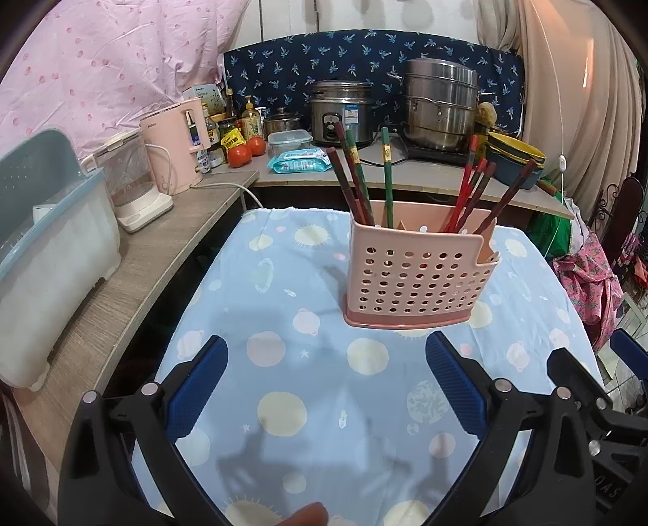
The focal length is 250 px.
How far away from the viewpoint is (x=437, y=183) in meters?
0.609

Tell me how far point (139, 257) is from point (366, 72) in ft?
3.564

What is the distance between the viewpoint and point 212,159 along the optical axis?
772 millimetres

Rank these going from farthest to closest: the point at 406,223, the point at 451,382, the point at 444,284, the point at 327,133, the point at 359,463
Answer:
the point at 327,133, the point at 406,223, the point at 444,284, the point at 359,463, the point at 451,382

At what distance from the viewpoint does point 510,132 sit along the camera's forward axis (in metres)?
0.763

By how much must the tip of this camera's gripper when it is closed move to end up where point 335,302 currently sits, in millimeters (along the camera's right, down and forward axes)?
(16, 21, 207)

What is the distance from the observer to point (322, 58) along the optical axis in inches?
32.49

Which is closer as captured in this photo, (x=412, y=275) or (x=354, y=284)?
(x=412, y=275)

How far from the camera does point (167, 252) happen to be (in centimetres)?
37.6

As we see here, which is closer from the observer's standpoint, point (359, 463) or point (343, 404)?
point (359, 463)

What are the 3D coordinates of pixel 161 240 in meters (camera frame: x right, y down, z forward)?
(-0.314, -0.042, 0.406)

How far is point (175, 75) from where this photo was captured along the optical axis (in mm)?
639

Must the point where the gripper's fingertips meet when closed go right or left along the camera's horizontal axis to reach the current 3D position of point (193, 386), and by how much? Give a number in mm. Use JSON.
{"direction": "left", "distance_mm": 48}

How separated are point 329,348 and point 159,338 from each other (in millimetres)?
486

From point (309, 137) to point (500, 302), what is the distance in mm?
734

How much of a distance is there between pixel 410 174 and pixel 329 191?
0.244 metres

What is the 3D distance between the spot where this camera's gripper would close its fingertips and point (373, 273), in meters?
0.137

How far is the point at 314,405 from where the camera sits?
0.233 meters

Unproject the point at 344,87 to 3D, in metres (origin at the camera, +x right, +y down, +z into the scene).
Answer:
(0.071, -0.608, 0.710)

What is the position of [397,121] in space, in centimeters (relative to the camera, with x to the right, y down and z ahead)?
(34.6, -66.8, 101.0)

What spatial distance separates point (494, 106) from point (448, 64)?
1.452 ft

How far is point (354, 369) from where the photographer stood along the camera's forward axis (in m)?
0.263

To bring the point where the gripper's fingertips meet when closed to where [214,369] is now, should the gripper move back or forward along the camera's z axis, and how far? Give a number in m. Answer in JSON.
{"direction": "back", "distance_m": 0.037}

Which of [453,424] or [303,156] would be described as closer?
[453,424]

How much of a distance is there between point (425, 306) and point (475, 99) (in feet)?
2.538

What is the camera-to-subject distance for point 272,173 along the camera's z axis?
68.2 cm

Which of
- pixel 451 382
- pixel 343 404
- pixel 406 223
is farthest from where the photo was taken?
pixel 406 223
